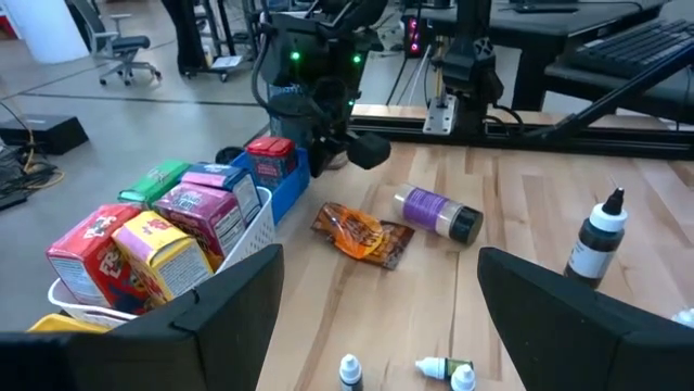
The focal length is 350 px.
What is the distance between the camera and the orange-brown packet at pixel x=370, y=239? A rough figure will do. 45 centimetres.
left or right of the jaws: the blue bin at pixel x=293, y=186 Left.
Where is the tall dark bottle at pixel x=601, y=234 left-right relative to the gripper fingers, and how far? A rough figure will do. 23 centimetres right.
I want to know how far the tall dark bottle at pixel x=601, y=234 is from the camera. A rough figure will do. 33 centimetres.
